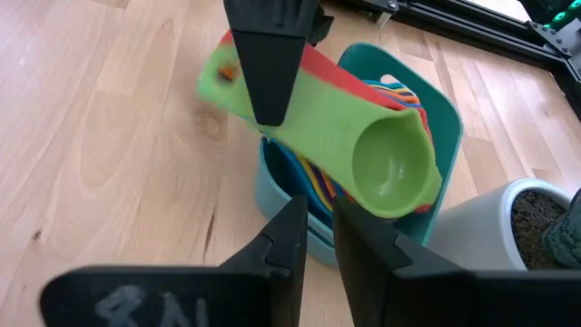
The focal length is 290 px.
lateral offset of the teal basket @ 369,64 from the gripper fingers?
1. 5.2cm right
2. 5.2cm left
1

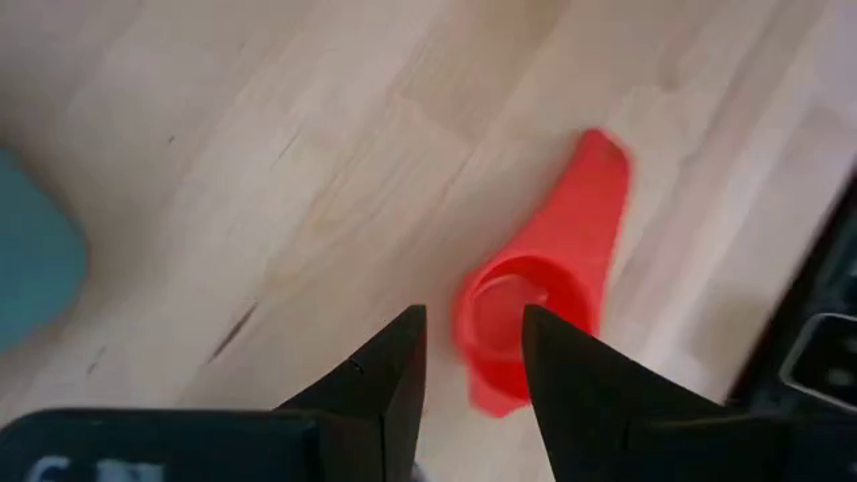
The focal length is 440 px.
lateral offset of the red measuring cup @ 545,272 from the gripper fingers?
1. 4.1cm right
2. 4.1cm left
1

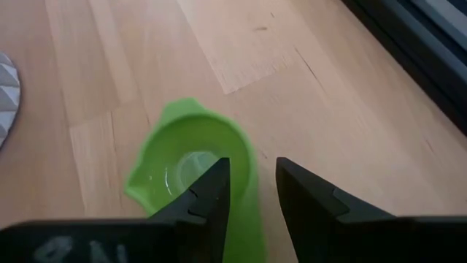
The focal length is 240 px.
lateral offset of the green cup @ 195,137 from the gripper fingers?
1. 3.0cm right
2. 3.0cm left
2

